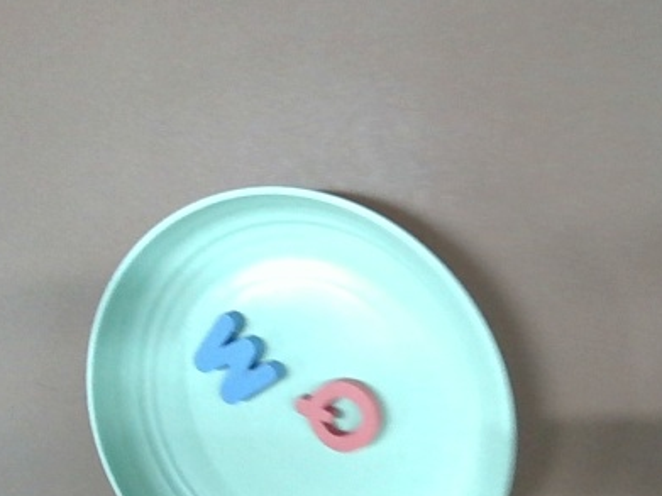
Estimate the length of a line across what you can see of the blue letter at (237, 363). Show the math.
Actual size ~ 3.8 cm
Edges: (210, 330), (261, 393)
Apparent size = sqrt((261 - 210)**2 + (393 - 330)**2) = 81 px
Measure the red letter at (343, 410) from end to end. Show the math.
Actual size ~ 3.4 cm
Edges: (322, 384), (369, 444)
Apparent size = sqrt((369 - 322)**2 + (444 - 384)**2) = 76 px
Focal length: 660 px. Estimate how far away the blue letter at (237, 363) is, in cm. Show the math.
Depth = focal length * actual size / apparent size = 660 * 3.8 / 81 = 31.0 cm
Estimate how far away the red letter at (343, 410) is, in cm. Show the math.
Depth = focal length * actual size / apparent size = 660 * 3.4 / 76 = 29.5 cm
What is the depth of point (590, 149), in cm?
24.8
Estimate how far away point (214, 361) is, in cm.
30.6
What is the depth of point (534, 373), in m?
0.27
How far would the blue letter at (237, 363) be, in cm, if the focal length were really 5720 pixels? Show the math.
Depth = focal length * actual size / apparent size = 5720 * 3.8 / 81 = 268.3 cm
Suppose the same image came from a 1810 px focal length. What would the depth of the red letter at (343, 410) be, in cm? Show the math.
Depth = focal length * actual size / apparent size = 1810 * 3.4 / 76 = 81.0 cm
